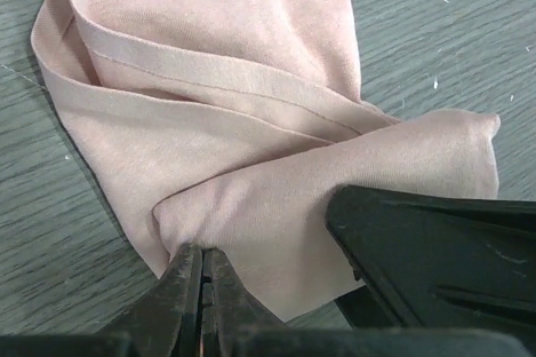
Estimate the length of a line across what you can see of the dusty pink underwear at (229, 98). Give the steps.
Physical size ≈ 9.8 cm
Endpoints: (98, 183), (354, 18)
Size in pixels = √((354 - 98)² + (183 - 18)²) = 305 px
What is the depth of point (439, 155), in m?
0.131
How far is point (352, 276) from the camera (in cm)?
14.9
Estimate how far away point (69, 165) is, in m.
0.139
